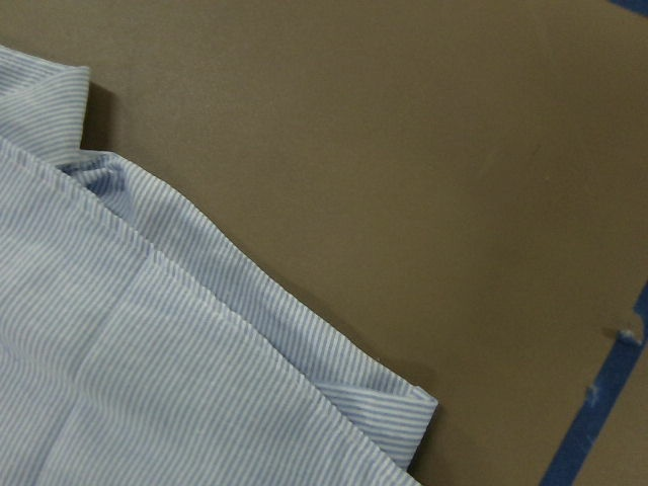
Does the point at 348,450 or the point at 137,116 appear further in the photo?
the point at 137,116

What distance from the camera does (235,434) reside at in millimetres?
176

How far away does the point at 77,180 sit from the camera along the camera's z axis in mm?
205

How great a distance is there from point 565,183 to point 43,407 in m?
0.234

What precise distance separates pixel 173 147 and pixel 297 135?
0.057 meters

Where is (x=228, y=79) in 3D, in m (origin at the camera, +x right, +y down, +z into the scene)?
(-0.045, -0.075, 0.217)

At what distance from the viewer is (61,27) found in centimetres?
23.2

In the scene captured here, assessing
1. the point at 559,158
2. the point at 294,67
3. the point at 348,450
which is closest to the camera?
the point at 348,450

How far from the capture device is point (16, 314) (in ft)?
0.625

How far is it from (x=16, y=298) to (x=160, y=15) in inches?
5.70

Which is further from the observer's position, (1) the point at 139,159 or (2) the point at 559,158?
(1) the point at 139,159

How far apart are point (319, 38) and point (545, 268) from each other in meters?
0.140

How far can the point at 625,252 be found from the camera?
18.5 cm

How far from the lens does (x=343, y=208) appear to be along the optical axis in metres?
0.201

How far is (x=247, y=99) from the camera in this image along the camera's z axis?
0.214 meters

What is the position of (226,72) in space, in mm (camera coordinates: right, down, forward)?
(-46, -79, 217)

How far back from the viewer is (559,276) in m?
0.187

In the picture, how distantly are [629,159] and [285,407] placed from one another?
170 millimetres

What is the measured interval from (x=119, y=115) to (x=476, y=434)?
0.686 feet

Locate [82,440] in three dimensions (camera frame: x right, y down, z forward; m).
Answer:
(-0.097, 0.080, 0.187)

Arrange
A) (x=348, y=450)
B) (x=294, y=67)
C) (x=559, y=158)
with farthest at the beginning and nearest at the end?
(x=294, y=67) → (x=559, y=158) → (x=348, y=450)

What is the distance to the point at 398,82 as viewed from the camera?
207 mm
